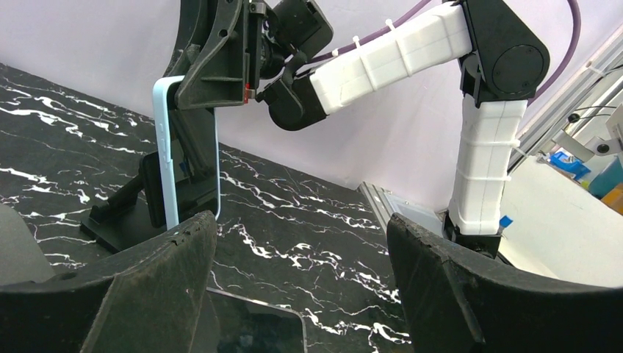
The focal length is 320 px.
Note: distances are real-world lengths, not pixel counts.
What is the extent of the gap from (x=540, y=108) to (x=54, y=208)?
908 millimetres

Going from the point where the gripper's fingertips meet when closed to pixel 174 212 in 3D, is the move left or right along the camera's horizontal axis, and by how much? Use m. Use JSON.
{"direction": "left", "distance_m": 0.110}

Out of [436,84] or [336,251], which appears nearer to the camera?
[336,251]

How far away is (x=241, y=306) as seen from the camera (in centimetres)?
33.7

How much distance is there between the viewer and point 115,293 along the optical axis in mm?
70

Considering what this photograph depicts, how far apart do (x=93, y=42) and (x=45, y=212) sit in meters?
0.313

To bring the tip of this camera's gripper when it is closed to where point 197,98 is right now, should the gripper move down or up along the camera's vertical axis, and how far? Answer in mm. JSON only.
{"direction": "up", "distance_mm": 86}

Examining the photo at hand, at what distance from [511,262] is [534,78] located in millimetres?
614

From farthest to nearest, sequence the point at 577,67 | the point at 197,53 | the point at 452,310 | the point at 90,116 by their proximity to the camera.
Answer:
the point at 577,67 > the point at 90,116 > the point at 197,53 > the point at 452,310

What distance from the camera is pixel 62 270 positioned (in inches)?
10.89

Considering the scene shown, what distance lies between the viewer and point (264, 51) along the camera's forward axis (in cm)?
34.5

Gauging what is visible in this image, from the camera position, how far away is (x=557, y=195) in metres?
2.091

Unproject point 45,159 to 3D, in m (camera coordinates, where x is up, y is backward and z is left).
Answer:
(0.023, -0.362, 0.300)

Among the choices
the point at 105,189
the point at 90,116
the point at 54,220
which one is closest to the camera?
the point at 54,220

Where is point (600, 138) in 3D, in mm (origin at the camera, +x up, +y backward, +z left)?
(102, -781, -734)

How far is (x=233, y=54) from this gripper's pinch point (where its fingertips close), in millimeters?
199

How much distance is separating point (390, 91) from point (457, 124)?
0.199 metres

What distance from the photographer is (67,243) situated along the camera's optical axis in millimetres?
298

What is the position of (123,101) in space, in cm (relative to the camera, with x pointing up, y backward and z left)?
(13.3, -53.9, 31.3)

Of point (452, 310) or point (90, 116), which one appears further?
point (90, 116)

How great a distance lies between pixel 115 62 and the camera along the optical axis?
1.677 feet

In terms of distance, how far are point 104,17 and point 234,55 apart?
0.334 m

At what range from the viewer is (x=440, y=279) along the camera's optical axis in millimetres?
90

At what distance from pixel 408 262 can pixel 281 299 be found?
0.287 metres

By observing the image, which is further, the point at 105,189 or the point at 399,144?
the point at 399,144

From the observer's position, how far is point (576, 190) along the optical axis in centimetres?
202.8

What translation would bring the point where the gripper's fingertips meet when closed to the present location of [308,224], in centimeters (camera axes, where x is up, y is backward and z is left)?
(-5.6, -37.0, -0.6)
